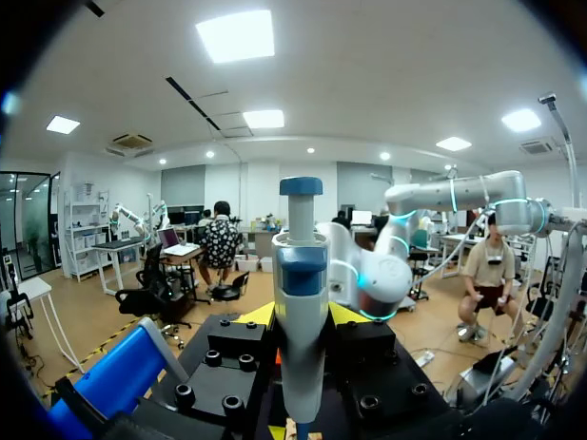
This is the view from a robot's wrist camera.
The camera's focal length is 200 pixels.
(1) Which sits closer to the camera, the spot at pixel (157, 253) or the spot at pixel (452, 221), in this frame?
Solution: The spot at pixel (157, 253)
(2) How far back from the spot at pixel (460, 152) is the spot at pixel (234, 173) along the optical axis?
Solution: 1.87 m
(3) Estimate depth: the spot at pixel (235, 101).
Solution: 2.29 m
